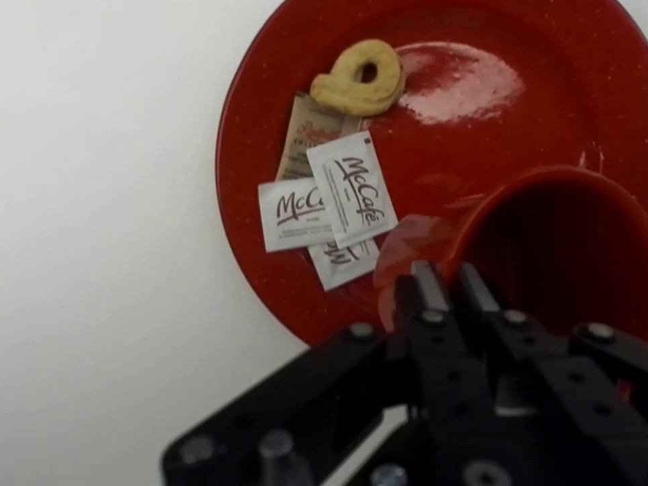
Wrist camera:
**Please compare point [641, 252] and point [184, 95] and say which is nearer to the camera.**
Point [641, 252].

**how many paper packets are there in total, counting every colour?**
four packets

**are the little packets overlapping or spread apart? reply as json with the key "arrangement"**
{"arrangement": "overlapping"}

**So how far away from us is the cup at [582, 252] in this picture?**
~20.8 centimetres.

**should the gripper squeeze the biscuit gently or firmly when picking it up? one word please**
gently

